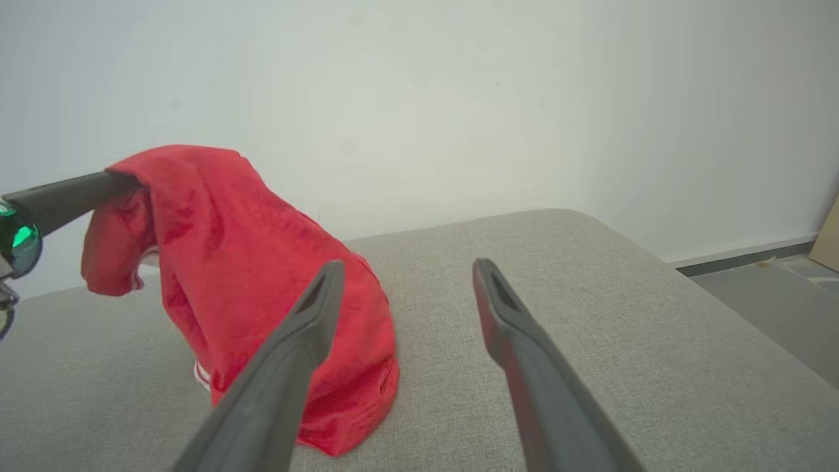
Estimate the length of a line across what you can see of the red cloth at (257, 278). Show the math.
Actual span ≈ 13.1 cm
Endpoints: (195, 353), (309, 218)
Apparent span = √((309 − 195)² + (353 − 218)²) = 177 px
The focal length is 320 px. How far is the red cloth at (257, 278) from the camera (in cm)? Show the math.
Depth = focal length × actual span ÷ apparent span = 320 × 13.1 ÷ 177 = 23.7 cm
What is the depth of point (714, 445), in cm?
19.7
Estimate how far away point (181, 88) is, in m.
0.54
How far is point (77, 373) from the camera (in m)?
0.30
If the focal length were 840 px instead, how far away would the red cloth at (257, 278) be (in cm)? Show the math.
Depth = focal length × actual span ÷ apparent span = 840 × 13.1 ÷ 177 = 62.2 cm
